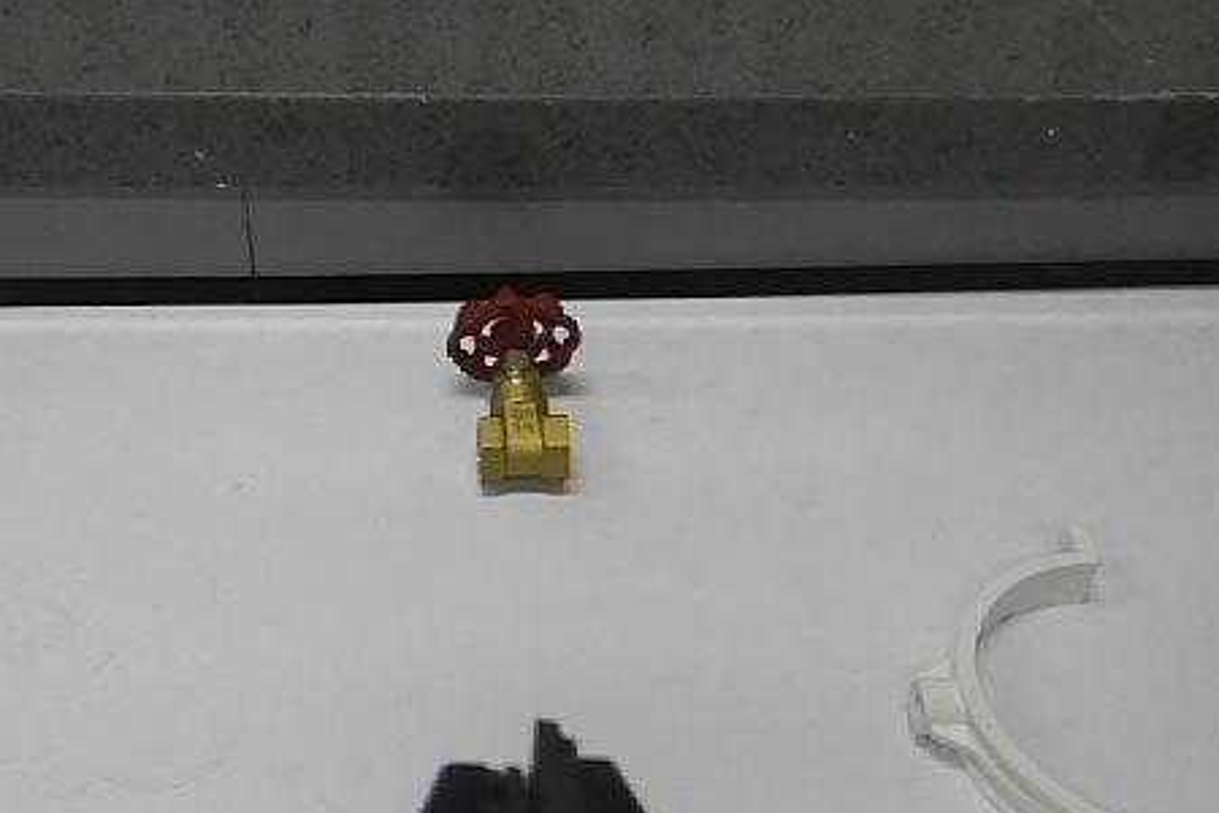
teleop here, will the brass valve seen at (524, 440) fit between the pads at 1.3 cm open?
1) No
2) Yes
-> 1
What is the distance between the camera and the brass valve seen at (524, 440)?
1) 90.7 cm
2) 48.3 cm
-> 2
